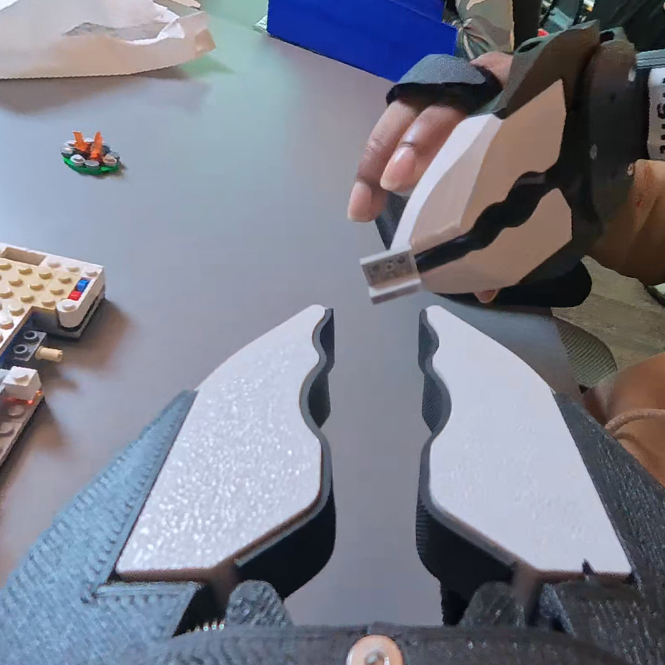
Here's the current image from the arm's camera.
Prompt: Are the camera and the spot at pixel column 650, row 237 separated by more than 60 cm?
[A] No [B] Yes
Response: [A] No

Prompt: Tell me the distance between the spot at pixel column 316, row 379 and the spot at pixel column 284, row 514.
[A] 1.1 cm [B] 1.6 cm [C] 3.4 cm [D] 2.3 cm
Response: [C] 3.4 cm

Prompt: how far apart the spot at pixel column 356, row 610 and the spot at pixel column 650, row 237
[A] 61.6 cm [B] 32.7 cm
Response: [B] 32.7 cm

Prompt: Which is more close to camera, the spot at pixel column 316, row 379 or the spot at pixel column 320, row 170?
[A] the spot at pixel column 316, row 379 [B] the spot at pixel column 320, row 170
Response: [A] the spot at pixel column 316, row 379

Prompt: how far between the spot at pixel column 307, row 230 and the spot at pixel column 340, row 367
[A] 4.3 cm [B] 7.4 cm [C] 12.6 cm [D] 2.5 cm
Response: [C] 12.6 cm

